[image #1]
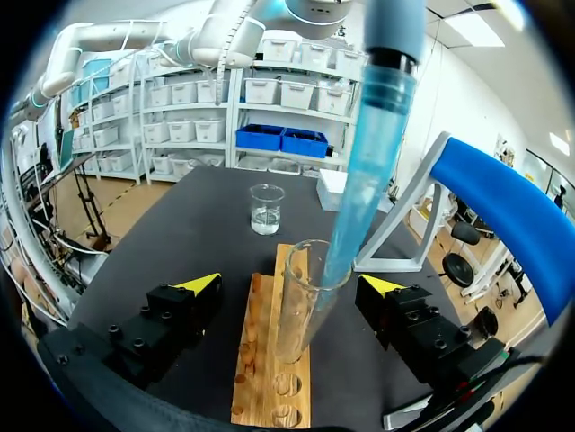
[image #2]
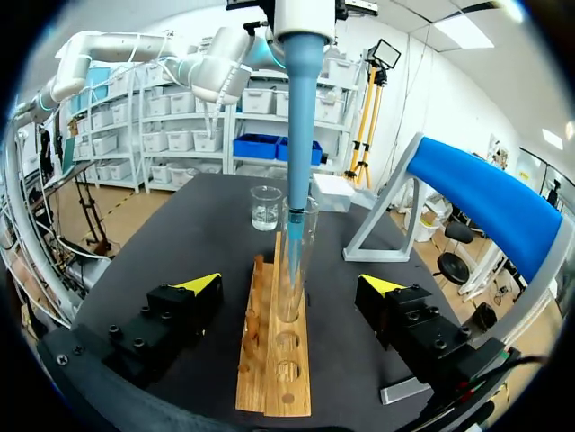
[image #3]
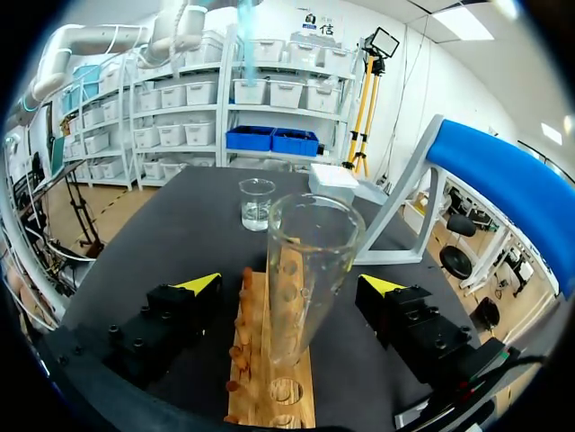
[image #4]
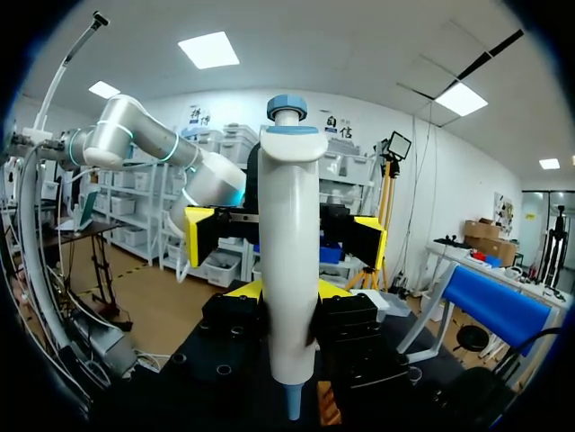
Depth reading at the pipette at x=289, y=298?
0.07 m.
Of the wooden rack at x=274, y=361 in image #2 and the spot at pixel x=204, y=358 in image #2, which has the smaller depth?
The wooden rack at x=274, y=361 in image #2.
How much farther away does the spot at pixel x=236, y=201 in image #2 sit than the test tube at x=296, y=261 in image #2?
0.41 m.
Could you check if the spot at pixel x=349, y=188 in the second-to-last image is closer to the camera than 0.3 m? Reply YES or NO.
NO.
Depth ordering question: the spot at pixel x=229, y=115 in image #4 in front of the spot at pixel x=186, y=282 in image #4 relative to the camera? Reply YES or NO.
NO.
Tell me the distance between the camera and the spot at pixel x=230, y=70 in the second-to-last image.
1.27 m.
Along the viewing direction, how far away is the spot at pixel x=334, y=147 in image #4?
2.27 m.
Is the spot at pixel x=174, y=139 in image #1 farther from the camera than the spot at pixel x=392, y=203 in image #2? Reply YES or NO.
NO.
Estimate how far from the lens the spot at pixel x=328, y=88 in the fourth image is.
2.13 m.
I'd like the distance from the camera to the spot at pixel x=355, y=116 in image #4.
2.24 m.
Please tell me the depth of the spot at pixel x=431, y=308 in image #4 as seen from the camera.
0.27 m.
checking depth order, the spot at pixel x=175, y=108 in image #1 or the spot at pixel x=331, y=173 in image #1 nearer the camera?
The spot at pixel x=331, y=173 in image #1.
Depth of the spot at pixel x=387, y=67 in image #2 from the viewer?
1.18 m.
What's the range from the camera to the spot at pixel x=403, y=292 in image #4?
2.15 m.
